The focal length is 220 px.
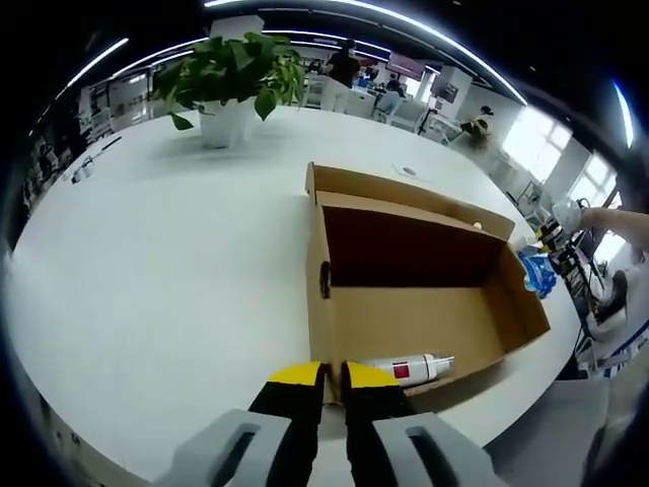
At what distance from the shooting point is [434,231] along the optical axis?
0.681 ft

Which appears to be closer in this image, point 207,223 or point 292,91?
point 207,223

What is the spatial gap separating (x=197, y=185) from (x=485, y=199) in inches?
32.91

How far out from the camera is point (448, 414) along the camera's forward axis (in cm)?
16.9

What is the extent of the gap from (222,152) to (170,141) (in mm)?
252

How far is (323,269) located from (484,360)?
257mm

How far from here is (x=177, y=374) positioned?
0.141 meters

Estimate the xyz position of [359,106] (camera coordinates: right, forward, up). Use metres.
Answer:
(0.334, 2.283, 2.121)

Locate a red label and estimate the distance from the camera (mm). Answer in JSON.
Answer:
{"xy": [401, 370], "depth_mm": 166}

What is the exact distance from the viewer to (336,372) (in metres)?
0.102

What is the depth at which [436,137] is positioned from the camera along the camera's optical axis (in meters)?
2.711

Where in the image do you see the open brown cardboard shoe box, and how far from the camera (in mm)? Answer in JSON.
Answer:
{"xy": [407, 294], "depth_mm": 238}

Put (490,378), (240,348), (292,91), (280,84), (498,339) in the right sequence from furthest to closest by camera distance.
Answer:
1. (292,91)
2. (280,84)
3. (498,339)
4. (490,378)
5. (240,348)

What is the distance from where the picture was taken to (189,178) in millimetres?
315

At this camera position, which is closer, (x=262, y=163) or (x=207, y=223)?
(x=207, y=223)

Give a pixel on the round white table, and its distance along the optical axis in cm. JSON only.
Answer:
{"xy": [152, 264], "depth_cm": 19.9}

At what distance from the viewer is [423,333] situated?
0.214m

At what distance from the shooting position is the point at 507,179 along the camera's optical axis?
3089mm

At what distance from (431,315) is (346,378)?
6.96 inches

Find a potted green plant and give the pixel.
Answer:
[236, 81]

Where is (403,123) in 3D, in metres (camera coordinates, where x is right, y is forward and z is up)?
(0.885, 2.225, 1.820)
